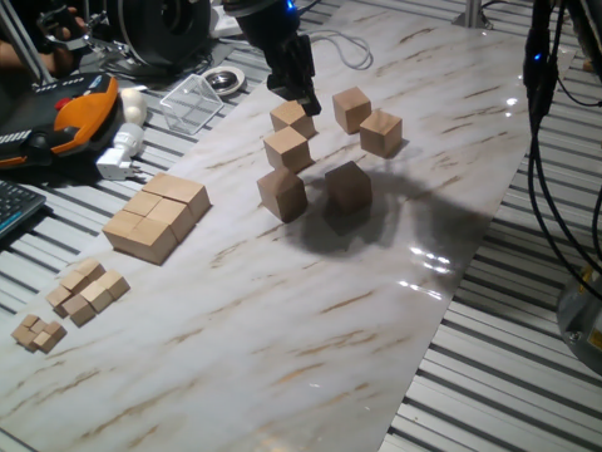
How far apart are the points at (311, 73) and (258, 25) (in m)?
0.124
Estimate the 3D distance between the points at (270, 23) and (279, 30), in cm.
1.4
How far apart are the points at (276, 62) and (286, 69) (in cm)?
1.9
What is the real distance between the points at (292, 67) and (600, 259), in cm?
47.2
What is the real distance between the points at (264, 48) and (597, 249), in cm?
49.6
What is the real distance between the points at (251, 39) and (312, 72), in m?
0.113
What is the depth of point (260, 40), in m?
0.738
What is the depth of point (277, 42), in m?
0.739
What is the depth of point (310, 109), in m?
0.827
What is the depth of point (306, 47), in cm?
82.5
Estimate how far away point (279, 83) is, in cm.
75.0
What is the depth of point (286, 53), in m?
0.766
